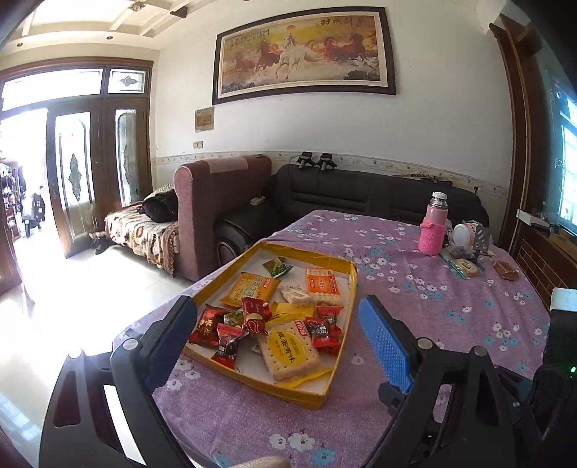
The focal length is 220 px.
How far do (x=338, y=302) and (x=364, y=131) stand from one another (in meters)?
1.74

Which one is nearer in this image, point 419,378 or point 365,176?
point 419,378

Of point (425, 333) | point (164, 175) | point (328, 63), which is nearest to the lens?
point (425, 333)

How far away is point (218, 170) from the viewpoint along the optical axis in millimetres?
1475

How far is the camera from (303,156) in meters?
1.84

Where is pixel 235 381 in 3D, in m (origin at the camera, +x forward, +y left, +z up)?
(0.229, 0.052, -0.180)

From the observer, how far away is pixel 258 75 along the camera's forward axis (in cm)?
183.7

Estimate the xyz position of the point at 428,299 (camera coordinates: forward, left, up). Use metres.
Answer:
(0.376, -0.317, -0.134)

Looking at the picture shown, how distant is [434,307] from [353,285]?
19.0cm

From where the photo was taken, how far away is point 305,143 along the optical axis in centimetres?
191.4

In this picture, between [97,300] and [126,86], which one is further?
[126,86]

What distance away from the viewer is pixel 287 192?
183.2 cm

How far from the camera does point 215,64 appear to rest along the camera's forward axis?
197.6 centimetres

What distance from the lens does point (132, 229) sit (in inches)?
72.01

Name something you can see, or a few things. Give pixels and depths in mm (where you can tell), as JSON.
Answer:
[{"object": "small white wafer", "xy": [297, 295], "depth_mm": 362}, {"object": "big cracker pack", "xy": [290, 351], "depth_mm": 254}, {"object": "bench", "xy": [432, 295], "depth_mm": 388}, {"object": "orange pack", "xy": [322, 286], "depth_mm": 402}, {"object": "yellow pack", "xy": [254, 289], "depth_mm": 383}, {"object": "tray", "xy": [334, 360]}]

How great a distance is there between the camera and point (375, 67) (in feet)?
4.44

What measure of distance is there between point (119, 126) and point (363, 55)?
309.2 cm

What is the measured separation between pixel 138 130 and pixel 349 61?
9.539ft
